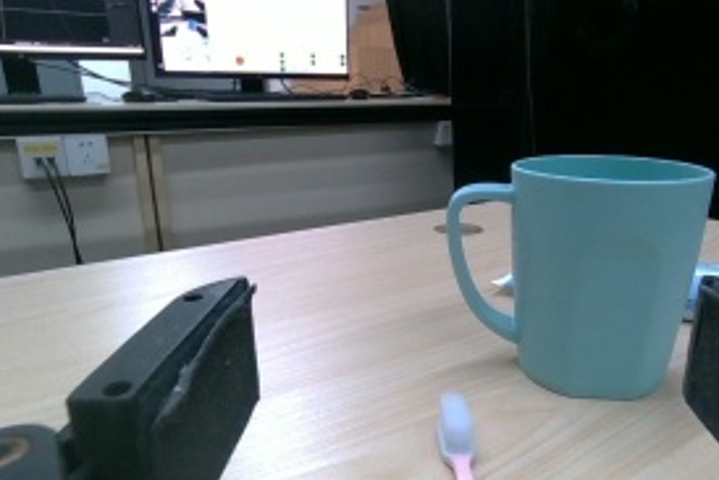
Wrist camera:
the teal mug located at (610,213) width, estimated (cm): 10.6
